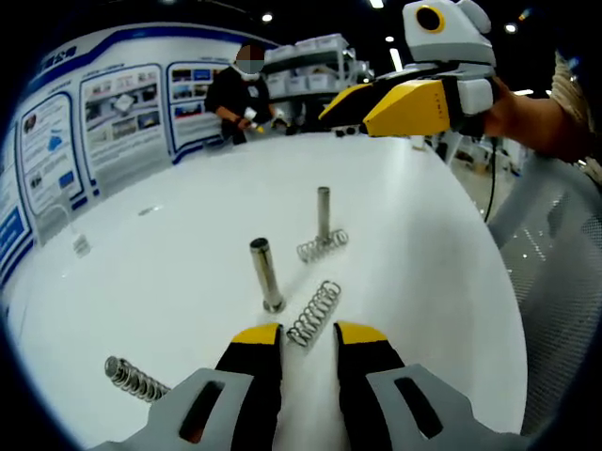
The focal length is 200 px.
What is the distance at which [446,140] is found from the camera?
3.024 feet

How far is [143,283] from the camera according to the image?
154 millimetres

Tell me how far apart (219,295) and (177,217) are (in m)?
0.208

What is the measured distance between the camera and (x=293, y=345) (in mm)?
111

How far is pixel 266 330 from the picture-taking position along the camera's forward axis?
9.4 centimetres

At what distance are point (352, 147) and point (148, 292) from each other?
32.32 inches

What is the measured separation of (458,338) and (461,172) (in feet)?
15.308

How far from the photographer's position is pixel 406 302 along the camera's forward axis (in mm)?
130

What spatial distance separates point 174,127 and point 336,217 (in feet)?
7.385

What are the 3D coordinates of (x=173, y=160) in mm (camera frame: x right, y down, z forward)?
(-1415, -757, 1735)

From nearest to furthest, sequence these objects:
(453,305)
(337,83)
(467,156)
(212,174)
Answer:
1. (453,305)
2. (212,174)
3. (337,83)
4. (467,156)

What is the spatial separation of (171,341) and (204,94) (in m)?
2.593

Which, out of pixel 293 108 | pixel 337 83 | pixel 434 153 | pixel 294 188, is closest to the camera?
pixel 294 188

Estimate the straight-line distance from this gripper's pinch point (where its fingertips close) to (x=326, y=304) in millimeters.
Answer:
26

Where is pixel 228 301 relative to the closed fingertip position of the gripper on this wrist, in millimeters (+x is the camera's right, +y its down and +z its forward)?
(-63, -2, 27)

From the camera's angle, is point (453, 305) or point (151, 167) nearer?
point (453, 305)

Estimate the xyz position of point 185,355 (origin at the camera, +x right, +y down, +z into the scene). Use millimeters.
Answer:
(-80, 85, 98)

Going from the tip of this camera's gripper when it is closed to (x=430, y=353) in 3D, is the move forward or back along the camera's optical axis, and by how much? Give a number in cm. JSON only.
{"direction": "back", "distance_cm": 2.5}

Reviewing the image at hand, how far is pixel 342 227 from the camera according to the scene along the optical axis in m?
0.226

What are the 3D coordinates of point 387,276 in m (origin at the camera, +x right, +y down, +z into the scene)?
(0.070, 0.040, 0.156)

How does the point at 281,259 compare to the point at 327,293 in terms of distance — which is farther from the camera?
the point at 281,259

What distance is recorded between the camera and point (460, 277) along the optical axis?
0.460ft

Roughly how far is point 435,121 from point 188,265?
23.1cm

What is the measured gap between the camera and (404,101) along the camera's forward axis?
0.066 m

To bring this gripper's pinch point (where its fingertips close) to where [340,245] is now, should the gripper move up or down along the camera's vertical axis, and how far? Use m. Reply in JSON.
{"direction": "up", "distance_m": 0.043}

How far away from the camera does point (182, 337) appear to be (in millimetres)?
110

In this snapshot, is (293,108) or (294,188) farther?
(293,108)
